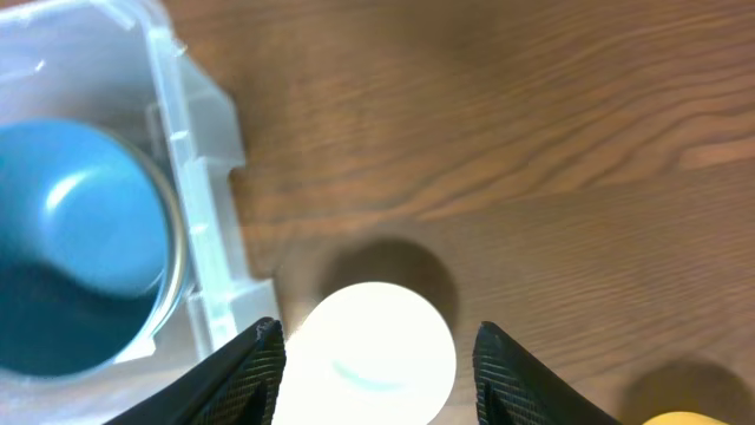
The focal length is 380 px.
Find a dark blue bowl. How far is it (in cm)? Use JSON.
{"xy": [85, 226], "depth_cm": 30.1}
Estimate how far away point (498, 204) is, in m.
0.33
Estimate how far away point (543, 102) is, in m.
0.32
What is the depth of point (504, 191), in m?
0.33
